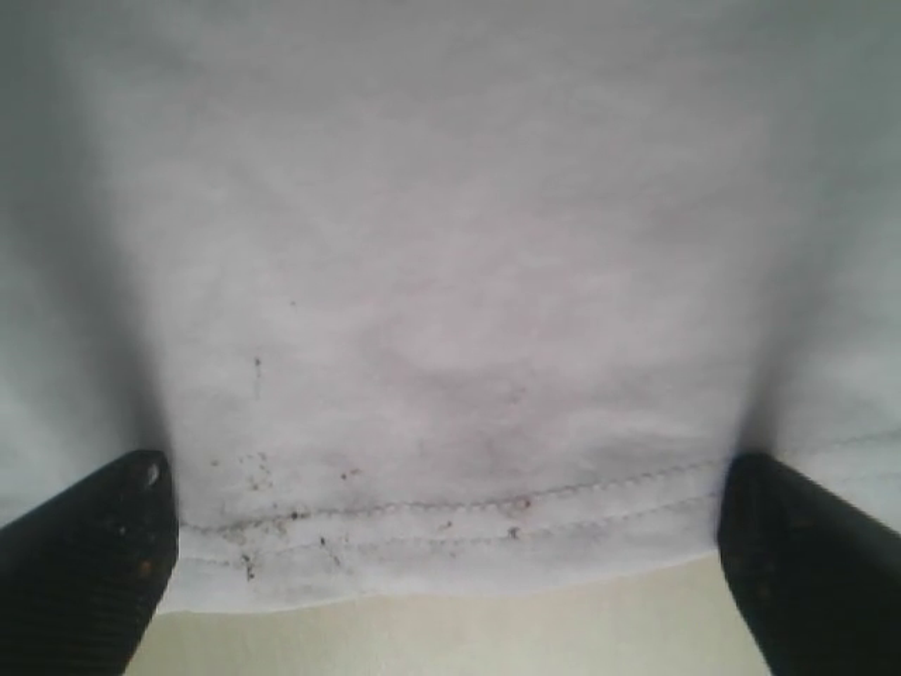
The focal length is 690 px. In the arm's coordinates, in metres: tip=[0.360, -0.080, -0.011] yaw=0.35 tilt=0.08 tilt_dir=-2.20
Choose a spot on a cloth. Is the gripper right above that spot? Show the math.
Cloth: pixel (437, 278)
Going straight down, the gripper lands at: (446, 483)
Error right in the picture ≈ -0.002 m
Error up in the picture ≈ 0.038 m
Picture right, in the arm's axes = (cos(yaw), sin(yaw)) = (cos(0.35), sin(0.35)) = (0.939, 0.343)
Picture up, in the arm's axes = (-sin(yaw), cos(yaw)) = (-0.343, 0.939)
Move = error right * picture right + error up * picture up = -0.002 * (0.939, 0.343) + 0.038 * (-0.343, 0.939) = (-0.015, 0.035) m
Goal = tip + move = (0.360, -0.080) + (-0.015, 0.035) = (0.345, -0.045) m
Length of the move = sqrt((-0.015)^2 + 0.035^2) = 0.038 m
Lined up (within 0.02 m)? 0.038 >= 0.02, so no
